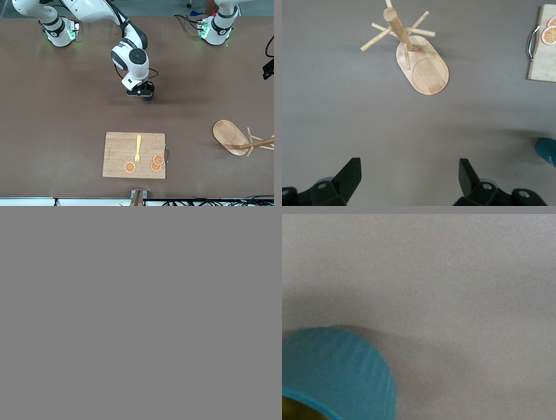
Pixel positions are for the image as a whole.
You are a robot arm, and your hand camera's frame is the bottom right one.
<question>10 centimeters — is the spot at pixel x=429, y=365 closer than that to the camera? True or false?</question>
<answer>false</answer>
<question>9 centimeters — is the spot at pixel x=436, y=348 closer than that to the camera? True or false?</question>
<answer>false</answer>
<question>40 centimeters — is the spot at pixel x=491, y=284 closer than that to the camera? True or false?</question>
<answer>true</answer>
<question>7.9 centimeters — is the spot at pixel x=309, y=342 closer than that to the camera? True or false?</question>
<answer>false</answer>
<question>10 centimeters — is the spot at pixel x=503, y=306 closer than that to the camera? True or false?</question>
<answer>false</answer>
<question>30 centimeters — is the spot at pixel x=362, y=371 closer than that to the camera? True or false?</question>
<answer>true</answer>
